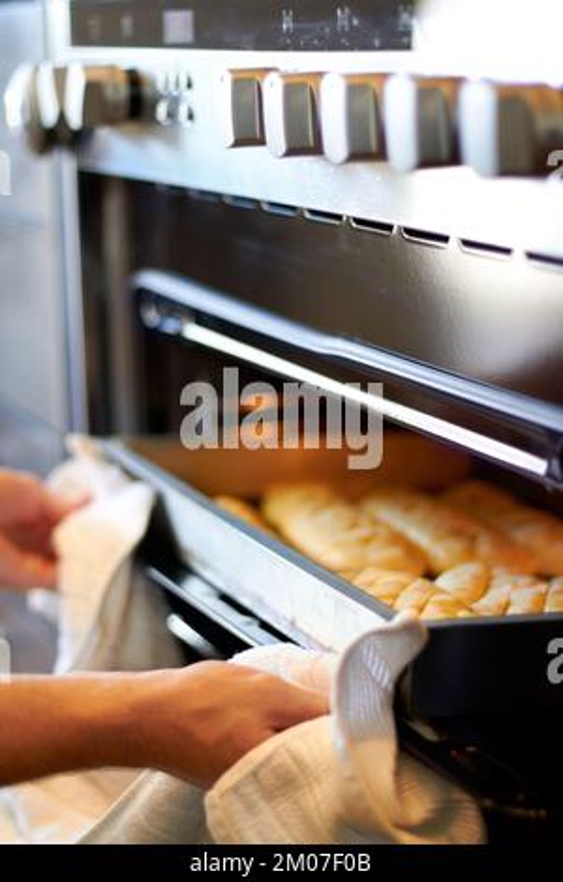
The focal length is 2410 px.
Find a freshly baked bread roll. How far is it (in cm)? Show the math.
Location: (443, 532)
Edges: (365, 498), (532, 569)
Span in pixels = √((532 - 365)² + (569 - 498)²) = 181 px
True span ≈ 14.3 cm
Depth = focal length × true span / span in pixels = 2410 × 14.3 / 181 = 190.4 cm
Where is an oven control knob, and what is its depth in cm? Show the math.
Location: (421, 121)
Edges: (421, 77), (421, 167)
Span in pixels = 167 - 77 = 90 px
True span ≈ 5.2 cm
Depth = focal length × true span / span in pixels = 2410 × 5.2 / 90 = 139.2 cm
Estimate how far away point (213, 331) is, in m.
1.932
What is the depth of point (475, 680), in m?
1.456
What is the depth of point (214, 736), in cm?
149.5
